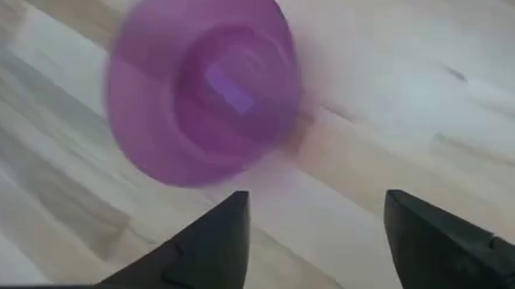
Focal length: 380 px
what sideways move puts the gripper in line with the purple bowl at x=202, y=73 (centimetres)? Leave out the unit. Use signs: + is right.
-6.3
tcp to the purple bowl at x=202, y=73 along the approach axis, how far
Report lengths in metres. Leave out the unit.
0.160
